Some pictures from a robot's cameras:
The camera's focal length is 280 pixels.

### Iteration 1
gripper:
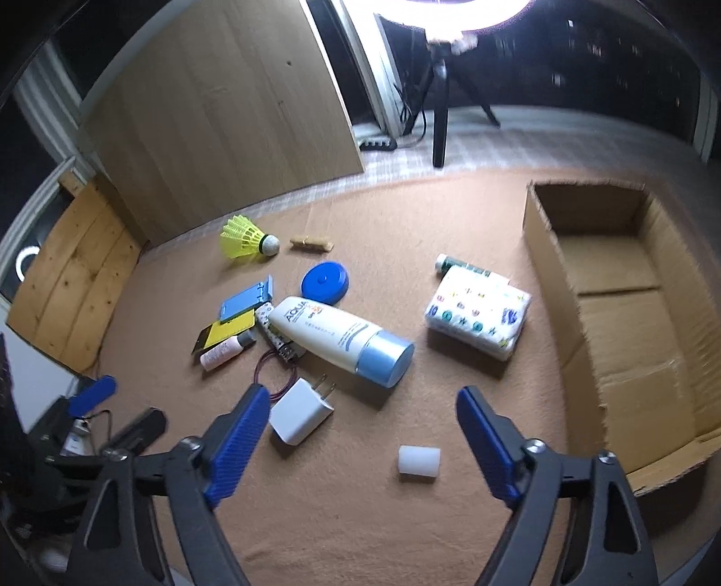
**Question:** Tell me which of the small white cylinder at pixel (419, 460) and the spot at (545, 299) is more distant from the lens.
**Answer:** The spot at (545, 299).

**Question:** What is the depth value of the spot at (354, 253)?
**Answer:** Approximately 307 mm.


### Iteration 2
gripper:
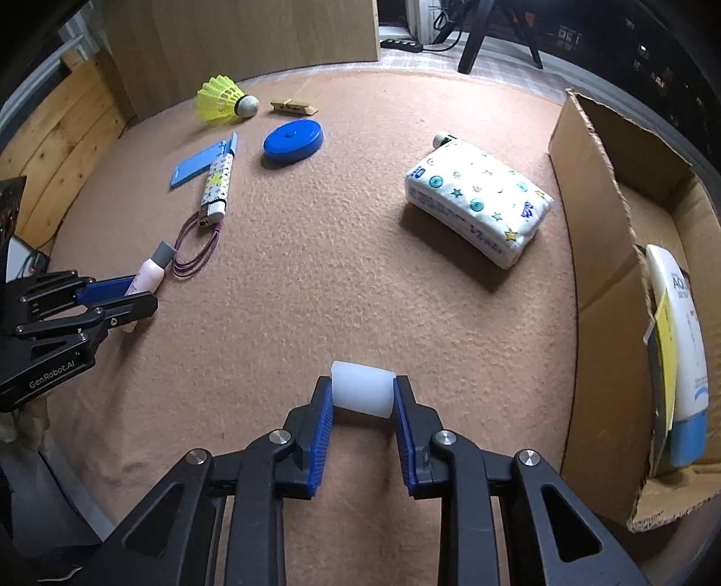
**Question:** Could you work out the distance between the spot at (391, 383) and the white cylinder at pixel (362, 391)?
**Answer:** Approximately 14 mm.


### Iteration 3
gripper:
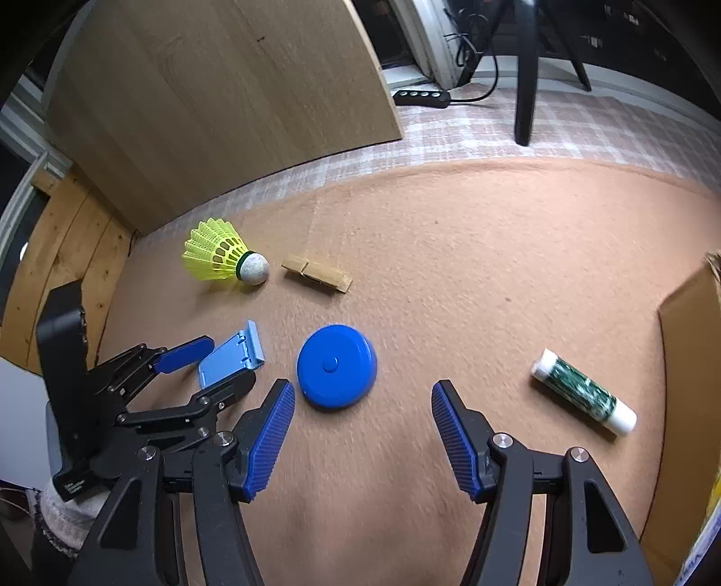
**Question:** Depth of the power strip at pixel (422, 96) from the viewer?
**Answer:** Approximately 234 mm.

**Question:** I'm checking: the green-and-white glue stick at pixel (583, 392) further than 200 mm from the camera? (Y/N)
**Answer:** N.


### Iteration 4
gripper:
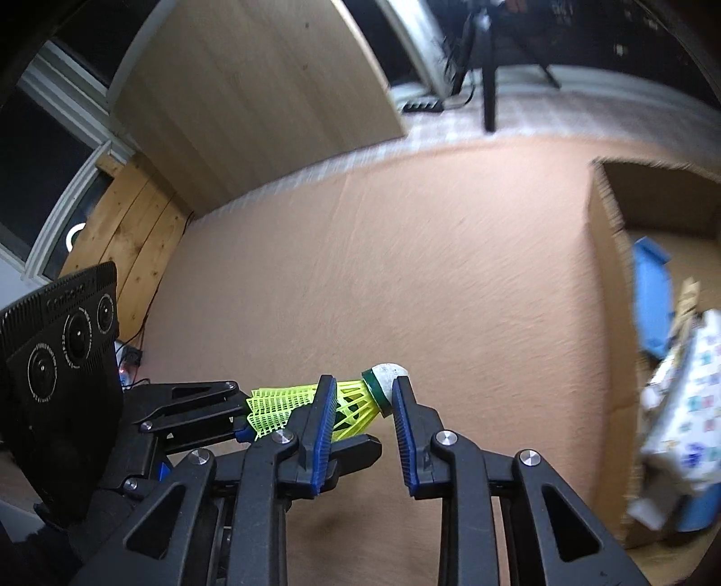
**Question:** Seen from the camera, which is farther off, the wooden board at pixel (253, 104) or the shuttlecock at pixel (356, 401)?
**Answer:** The wooden board.

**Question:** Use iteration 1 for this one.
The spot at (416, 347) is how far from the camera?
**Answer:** Approximately 231 mm.

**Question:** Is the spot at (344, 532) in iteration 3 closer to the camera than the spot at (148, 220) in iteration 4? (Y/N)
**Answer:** Y.

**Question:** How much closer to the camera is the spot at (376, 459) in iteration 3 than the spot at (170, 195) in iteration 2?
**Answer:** 68 mm.

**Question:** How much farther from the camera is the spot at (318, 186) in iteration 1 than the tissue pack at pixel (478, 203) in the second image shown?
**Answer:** 288 mm.

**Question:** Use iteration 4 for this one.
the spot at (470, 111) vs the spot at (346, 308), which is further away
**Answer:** The spot at (470, 111).

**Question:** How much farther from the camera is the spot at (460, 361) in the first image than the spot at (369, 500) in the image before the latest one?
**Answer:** 77 mm.

